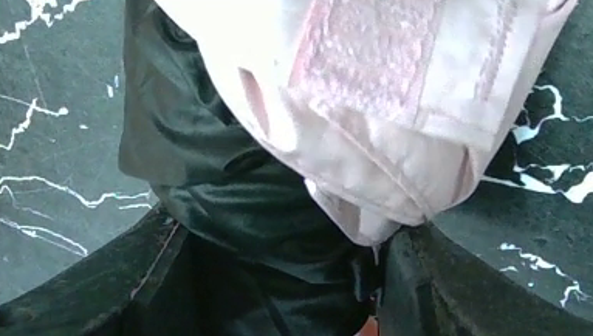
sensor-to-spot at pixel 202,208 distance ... 107 millimeters
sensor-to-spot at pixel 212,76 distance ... 91 millimeters
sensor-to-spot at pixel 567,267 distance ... 148 millimeters
